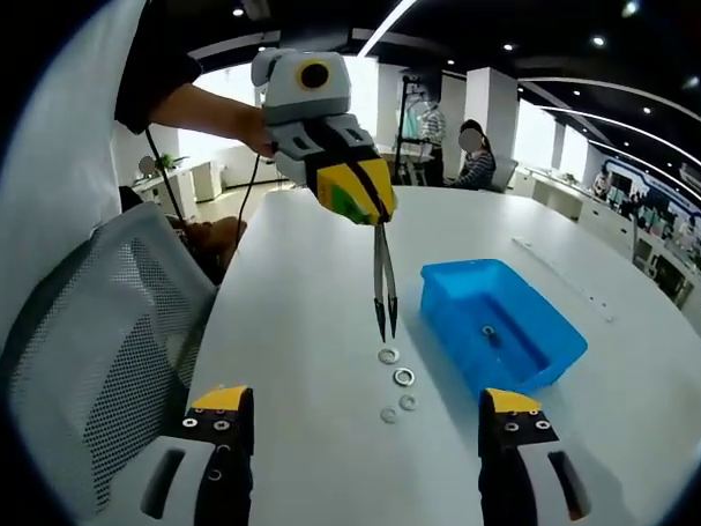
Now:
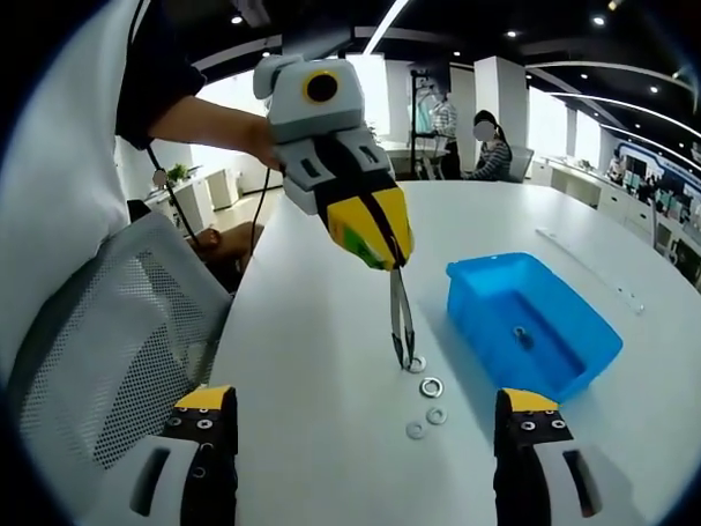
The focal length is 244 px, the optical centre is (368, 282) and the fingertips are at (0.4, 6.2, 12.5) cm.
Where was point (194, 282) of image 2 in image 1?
[181, 272]
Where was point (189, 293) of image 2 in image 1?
[176, 282]
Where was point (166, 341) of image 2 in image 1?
[150, 328]
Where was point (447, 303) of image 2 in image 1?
[420, 303]
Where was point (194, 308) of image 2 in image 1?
[180, 297]
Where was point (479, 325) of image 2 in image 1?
[451, 324]
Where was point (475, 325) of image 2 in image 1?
[446, 324]
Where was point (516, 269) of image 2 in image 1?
[488, 274]
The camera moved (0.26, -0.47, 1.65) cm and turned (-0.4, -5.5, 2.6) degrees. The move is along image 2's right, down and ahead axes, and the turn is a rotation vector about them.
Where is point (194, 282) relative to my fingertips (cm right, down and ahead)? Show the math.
Same point in image 1: (181, 272)
Lens distortion: too large to triangulate
Depth by eye ≈ 24.3 cm
Right of the camera ≈ -21.2 cm
Down from the camera ≈ 0.1 cm
From the fingertips = (right, down, depth) - fingertips = (-21.2, 0.1, 24.3) - (0.4, 6.2, 12.5) = (-21.6, -6.1, 11.8) cm
Between the fingers? no
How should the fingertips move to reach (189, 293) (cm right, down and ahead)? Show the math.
Same point in image 1: (176, 282)
Lens distortion: too large to triangulate
Depth by eye ≈ 23.5 cm
Right of the camera ≈ -21.4 cm
Down from the camera ≈ 1.3 cm
From the fingertips = (right, down, depth) - fingertips = (-21.4, 1.3, 23.5) - (0.4, 6.2, 12.5) = (-21.8, -4.9, 11.0) cm
Between the fingers? no
